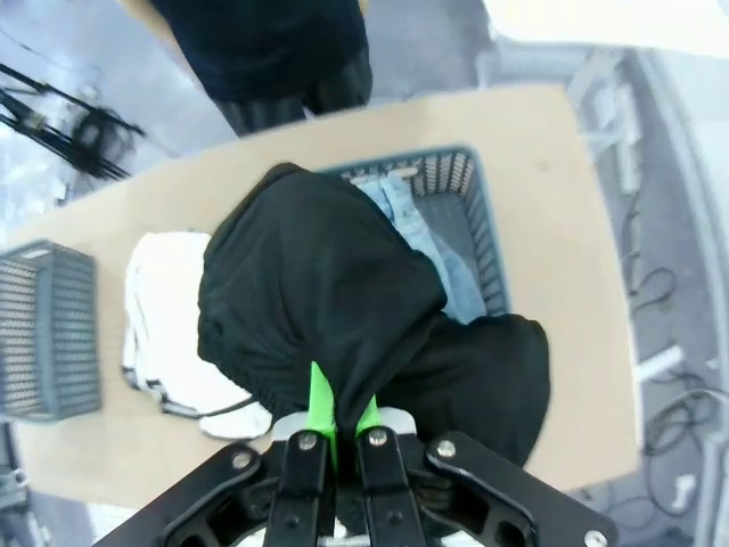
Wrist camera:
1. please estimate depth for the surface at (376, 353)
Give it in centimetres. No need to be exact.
About 12 centimetres.
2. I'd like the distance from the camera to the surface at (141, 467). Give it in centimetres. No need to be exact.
About 58 centimetres.
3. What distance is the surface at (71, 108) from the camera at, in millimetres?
About 1853 millimetres.
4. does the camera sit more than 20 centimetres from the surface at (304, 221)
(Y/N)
N.
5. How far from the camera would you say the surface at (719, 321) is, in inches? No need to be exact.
About 47 inches.
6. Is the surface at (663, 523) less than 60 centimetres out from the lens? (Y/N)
N.
